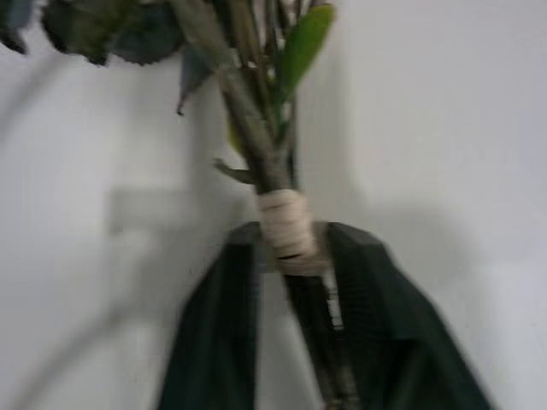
Q: What's the actual width across the pale binding wrap at <285, 229>? Tell me briefly.
A: Somewhere near 14 millimetres.
Q: What is the length of the pale binding wrap at <285, 229> at its widest or tallest, whichever is longer? Tell me briefly.
A: About 24 millimetres, I think.
